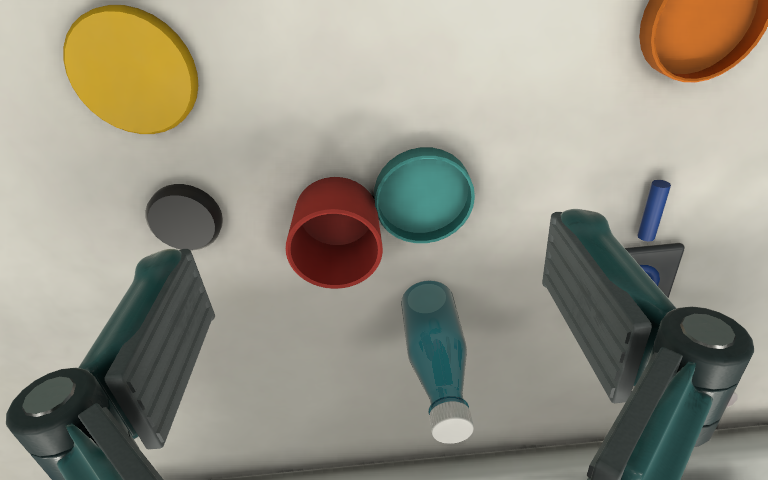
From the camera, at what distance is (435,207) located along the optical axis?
452 mm

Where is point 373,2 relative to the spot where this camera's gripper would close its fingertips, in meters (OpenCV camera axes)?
(-0.005, -0.182, 0.220)

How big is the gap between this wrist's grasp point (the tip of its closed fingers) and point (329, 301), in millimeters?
386

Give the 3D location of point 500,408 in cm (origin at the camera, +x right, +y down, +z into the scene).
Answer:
(15.3, 22.1, 63.1)

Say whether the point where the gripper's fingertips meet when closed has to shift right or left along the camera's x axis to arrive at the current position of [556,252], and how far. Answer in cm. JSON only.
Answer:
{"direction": "right", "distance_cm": 4.8}

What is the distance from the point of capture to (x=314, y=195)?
15.92 inches

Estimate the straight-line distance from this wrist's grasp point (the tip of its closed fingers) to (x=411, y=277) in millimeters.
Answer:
368

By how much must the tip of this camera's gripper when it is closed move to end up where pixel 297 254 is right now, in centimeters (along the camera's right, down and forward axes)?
(-7.2, 0.6, 28.1)

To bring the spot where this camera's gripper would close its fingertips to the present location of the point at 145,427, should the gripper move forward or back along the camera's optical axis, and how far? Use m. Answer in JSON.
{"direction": "back", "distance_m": 0.035}

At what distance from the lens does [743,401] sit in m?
0.65

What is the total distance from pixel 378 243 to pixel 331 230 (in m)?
0.08

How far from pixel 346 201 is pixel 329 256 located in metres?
0.08

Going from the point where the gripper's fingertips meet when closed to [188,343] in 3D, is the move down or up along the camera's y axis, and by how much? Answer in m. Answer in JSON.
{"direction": "down", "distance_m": 0.019}

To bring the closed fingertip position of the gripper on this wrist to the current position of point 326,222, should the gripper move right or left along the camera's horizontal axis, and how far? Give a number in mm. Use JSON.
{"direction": "left", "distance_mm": 51}

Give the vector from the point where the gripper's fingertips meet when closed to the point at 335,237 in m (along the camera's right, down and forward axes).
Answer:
(-0.044, -0.009, 0.325)

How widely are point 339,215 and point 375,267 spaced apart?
0.07m

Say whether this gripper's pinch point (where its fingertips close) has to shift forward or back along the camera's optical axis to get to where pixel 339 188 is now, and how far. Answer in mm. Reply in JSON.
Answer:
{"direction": "forward", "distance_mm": 273}

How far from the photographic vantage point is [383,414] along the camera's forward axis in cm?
62.5

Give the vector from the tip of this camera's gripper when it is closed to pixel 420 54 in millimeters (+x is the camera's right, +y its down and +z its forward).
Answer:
(31, -152, 242)

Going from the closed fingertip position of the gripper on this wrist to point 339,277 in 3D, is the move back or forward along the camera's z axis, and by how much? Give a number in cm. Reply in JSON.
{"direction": "forward", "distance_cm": 29.1}
